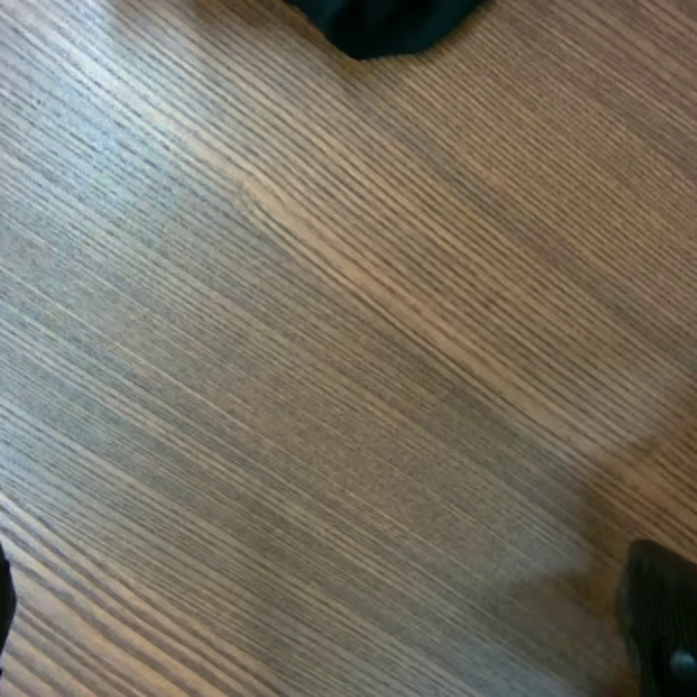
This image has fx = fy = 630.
Question: what in-plane offset gets the end effector aligned with the dark cloth located at (364, 35) in the wrist cam view
A rough figure will do.
Answer: Roughly 1 inch right and 3 inches up.

Question: How far in front of the tool tip does the dark cloth located at (364, 35) sit along the tool axis, ignoring sideways offset? A rough figure will do.
Answer: Roughly 5 inches ahead of the tips.

